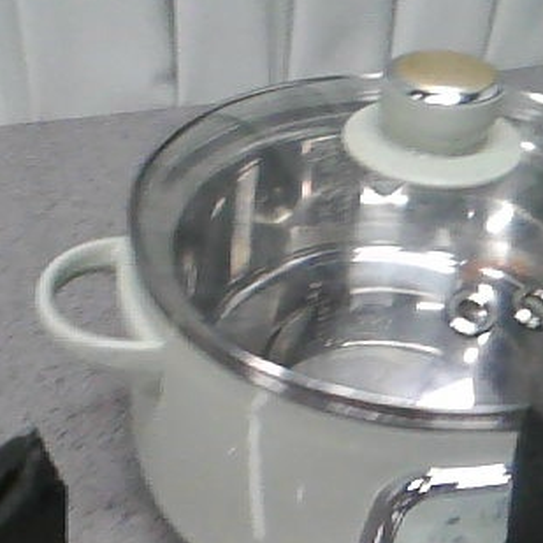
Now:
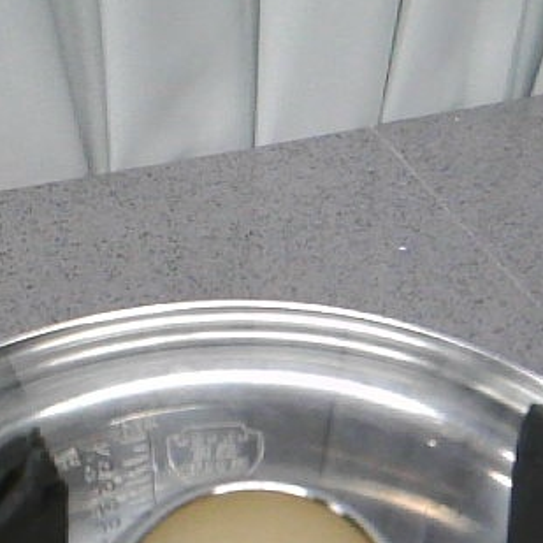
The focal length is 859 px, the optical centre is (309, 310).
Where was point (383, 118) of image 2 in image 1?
hidden
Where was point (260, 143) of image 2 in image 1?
hidden
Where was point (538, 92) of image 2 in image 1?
out of view
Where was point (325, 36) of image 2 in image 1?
[443, 2]
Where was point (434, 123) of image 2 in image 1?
[521, 74]
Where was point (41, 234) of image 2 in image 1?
hidden
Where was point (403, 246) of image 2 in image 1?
hidden
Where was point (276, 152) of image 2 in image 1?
hidden
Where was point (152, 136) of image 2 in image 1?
[317, 70]
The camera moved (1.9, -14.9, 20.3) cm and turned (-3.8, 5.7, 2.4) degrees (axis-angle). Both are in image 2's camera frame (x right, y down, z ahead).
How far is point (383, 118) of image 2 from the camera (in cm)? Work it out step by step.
Match in image 1: hidden, so can't triangulate
Estimated depth ≈ 58.9 cm
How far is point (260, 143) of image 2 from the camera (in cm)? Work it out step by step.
Match in image 1: hidden, so can't triangulate
Estimated depth ≈ 55.8 cm
